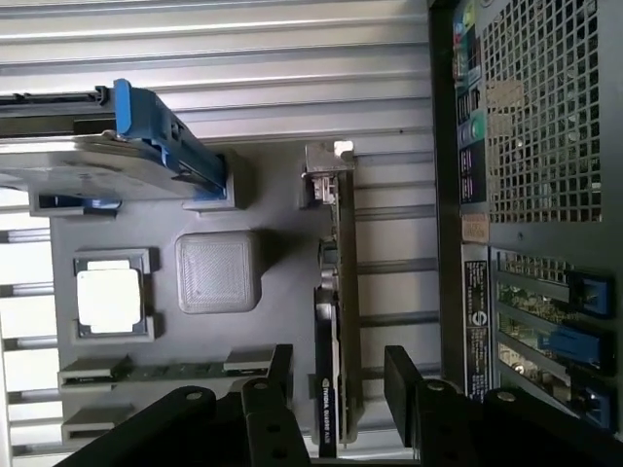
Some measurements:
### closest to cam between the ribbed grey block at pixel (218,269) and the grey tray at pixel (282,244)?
the ribbed grey block

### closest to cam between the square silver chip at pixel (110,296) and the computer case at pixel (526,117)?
the computer case

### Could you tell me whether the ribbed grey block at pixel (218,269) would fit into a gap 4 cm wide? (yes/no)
yes

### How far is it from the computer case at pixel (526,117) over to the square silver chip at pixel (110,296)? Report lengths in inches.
approximately 11 in

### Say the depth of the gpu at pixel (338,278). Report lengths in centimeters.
approximately 20 cm

